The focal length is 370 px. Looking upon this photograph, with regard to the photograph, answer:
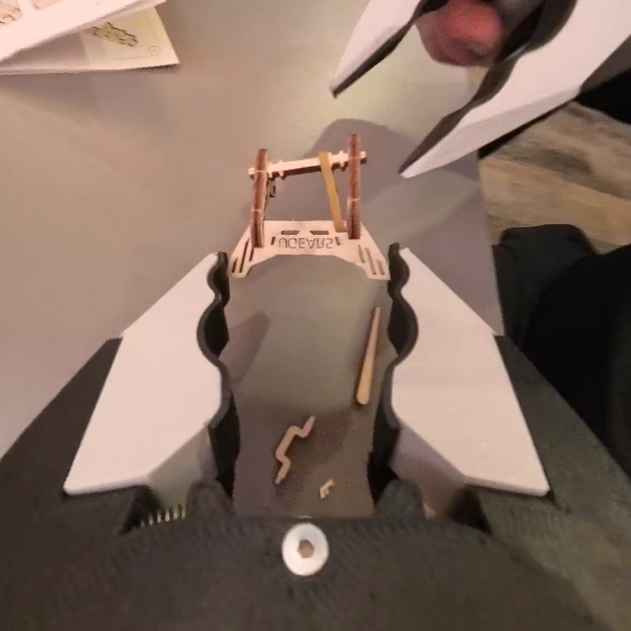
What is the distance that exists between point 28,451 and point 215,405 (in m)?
0.03

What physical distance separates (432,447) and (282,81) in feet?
0.75

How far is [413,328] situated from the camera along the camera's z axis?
0.09m

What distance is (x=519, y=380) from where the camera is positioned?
0.265 ft

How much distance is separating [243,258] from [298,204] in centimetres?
8.9

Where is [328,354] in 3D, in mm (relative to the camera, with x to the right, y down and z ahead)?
(7, 19, 197)

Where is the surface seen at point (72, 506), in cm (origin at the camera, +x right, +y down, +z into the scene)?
(-3.8, 2.9, 5.9)

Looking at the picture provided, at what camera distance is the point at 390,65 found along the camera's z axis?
0.853 ft

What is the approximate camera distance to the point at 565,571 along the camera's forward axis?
0.05 meters

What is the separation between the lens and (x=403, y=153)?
0.25 meters

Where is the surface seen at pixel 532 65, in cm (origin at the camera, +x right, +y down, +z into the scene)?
(7.1, -8.2, 11.8)

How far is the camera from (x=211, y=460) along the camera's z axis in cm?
7.3

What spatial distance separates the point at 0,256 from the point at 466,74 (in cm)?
33.9

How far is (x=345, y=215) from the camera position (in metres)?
0.21

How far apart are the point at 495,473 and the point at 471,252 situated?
0.22 m

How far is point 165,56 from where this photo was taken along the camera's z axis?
18.6 centimetres

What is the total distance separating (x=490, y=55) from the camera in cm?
17.4
